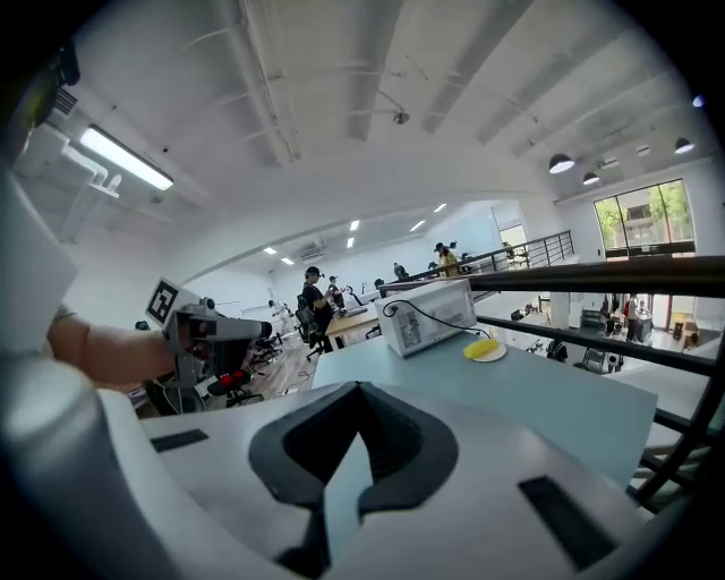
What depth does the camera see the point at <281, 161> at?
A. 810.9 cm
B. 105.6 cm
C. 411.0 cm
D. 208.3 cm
D.

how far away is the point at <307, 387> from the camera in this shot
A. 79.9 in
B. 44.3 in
A.

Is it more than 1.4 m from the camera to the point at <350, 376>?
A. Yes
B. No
B.

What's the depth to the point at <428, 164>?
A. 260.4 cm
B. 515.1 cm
A.

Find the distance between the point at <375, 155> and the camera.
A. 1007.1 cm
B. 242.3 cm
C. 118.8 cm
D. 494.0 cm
B.

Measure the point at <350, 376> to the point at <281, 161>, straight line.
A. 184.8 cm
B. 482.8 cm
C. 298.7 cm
C.

